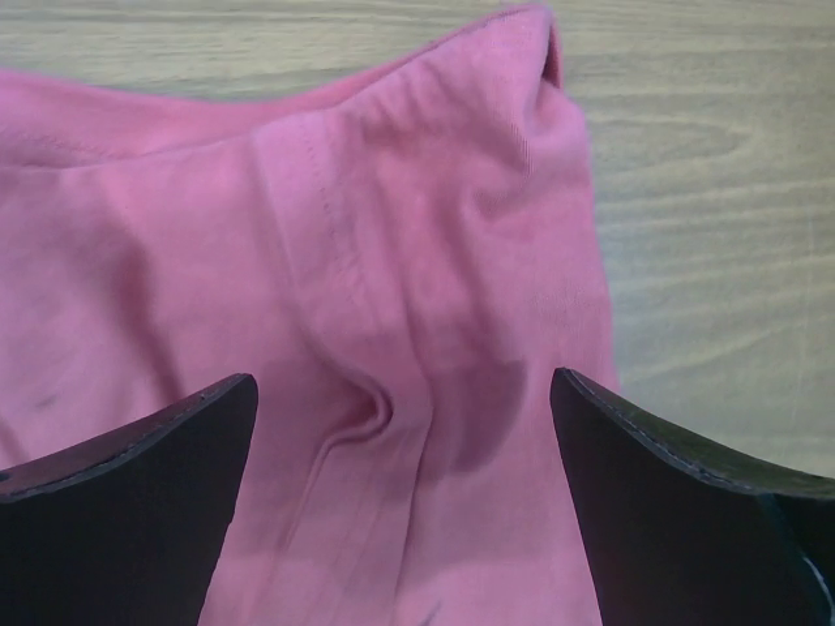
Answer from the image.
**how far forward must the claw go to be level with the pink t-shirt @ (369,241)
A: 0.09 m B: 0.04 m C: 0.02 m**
B

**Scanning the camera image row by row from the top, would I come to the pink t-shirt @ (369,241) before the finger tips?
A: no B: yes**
B

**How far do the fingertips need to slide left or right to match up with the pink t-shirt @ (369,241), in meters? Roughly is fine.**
Left: 0.01 m.

